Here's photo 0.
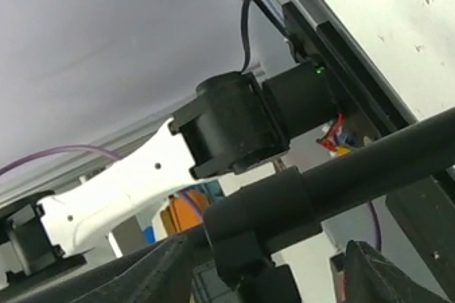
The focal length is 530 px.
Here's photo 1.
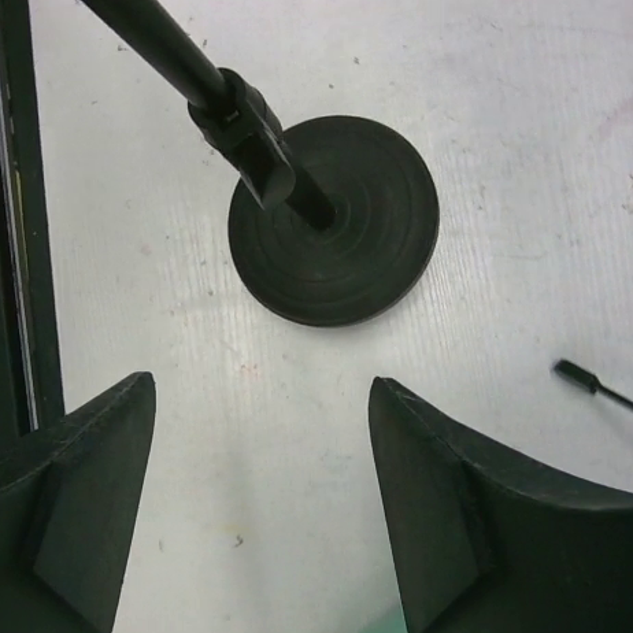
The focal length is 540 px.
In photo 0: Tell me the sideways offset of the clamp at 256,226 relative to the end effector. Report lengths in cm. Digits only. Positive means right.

-0.3

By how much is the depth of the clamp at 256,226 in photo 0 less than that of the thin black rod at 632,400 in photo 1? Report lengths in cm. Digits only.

13.1

